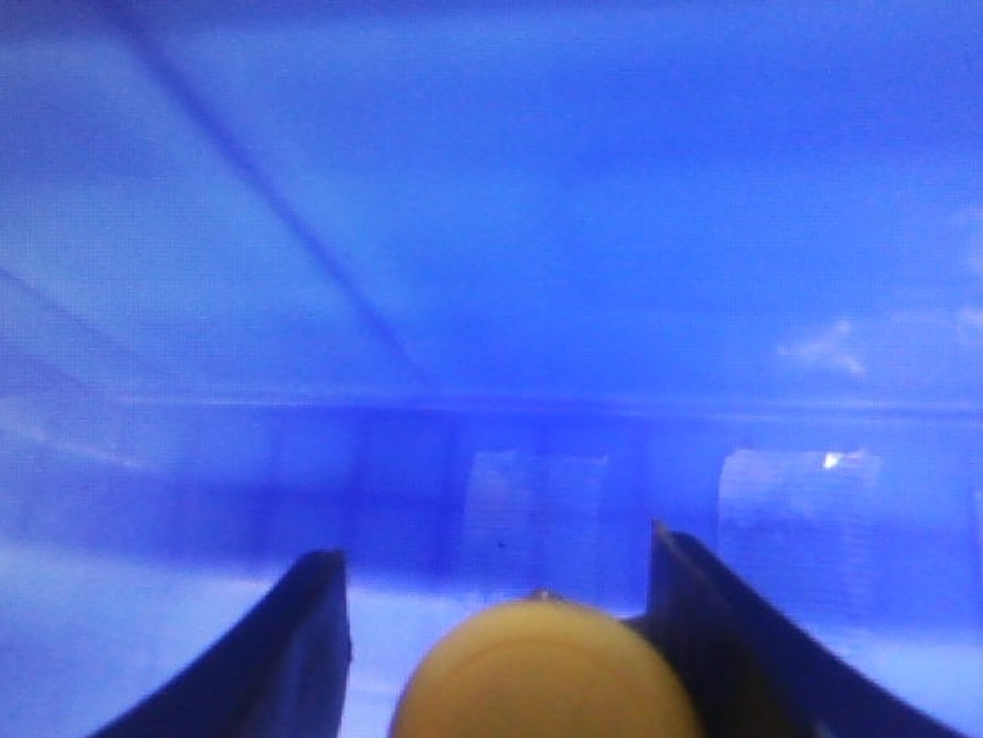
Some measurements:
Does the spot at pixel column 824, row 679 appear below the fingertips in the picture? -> Yes.
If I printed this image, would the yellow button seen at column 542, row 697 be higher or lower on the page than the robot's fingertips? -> Lower.
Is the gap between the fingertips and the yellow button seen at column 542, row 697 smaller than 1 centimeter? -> No.
